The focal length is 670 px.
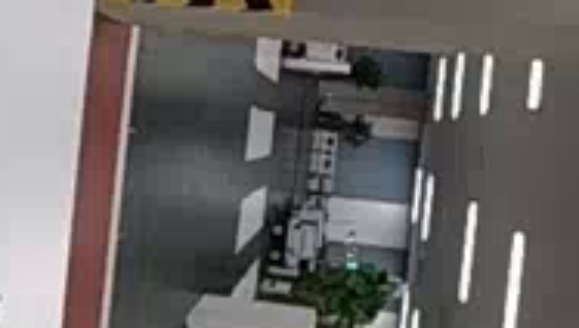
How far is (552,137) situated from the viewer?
563.4 centimetres

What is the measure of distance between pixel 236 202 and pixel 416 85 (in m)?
6.446

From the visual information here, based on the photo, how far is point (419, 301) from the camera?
36.515 feet

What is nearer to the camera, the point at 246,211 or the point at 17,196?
the point at 17,196

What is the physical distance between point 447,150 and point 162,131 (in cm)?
730.2

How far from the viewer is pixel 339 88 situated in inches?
480.41

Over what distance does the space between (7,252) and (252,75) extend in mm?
6175

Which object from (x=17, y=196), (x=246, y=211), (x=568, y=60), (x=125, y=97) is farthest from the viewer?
(x=246, y=211)

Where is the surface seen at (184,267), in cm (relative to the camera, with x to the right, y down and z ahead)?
(-72.7, 70.7, 466.0)

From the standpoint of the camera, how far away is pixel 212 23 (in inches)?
96.45

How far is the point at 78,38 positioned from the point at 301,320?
182.70 inches

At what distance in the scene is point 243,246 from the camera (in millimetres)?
7048

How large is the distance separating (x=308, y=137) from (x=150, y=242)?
27.476 ft

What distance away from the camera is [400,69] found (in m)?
12.051

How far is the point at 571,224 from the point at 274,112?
4161 millimetres

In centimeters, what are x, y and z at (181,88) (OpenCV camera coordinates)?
(-67.0, -47.3, 411.0)

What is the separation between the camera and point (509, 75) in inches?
291.91

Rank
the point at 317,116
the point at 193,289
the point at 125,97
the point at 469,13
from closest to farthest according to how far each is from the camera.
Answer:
the point at 469,13, the point at 125,97, the point at 193,289, the point at 317,116

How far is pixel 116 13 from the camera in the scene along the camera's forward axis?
2525 millimetres

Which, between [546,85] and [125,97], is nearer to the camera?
[125,97]

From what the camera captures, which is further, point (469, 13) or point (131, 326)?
point (131, 326)

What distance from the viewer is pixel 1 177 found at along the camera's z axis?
1.458ft

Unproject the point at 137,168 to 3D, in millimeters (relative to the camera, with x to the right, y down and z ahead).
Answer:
(-791, 20, 3485)
